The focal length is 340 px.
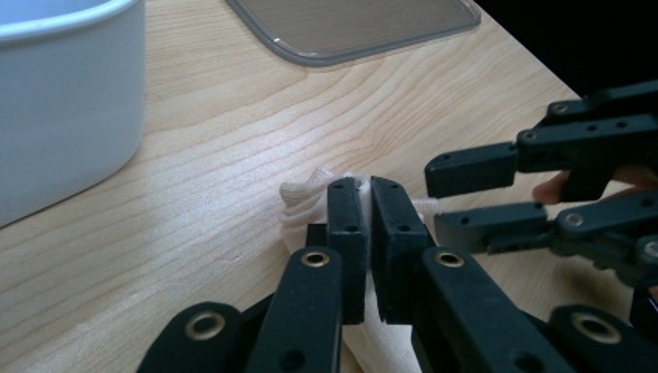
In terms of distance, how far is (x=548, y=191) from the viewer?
16.1 cm

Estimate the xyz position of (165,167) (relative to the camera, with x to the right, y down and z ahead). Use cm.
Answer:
(-7.2, -0.8, 14.8)

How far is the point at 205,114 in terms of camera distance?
17.1 centimetres

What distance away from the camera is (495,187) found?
15.1cm

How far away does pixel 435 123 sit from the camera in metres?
0.249

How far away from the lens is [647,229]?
0.375 feet

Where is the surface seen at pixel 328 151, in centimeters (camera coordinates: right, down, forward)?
(0.0, -2.0, 19.2)

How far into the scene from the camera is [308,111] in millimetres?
202

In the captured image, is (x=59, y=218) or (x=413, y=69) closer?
(x=59, y=218)

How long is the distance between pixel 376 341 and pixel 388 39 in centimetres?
24.7

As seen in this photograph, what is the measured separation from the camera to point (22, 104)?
0.080 m

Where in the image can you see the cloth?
[303,199]

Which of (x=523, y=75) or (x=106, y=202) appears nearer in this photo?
(x=106, y=202)

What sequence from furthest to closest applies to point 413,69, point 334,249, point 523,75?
point 523,75 > point 413,69 > point 334,249

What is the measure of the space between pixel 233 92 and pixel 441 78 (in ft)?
0.612

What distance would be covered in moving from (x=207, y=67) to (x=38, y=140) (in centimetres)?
11.0

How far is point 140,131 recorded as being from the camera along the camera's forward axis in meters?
0.136
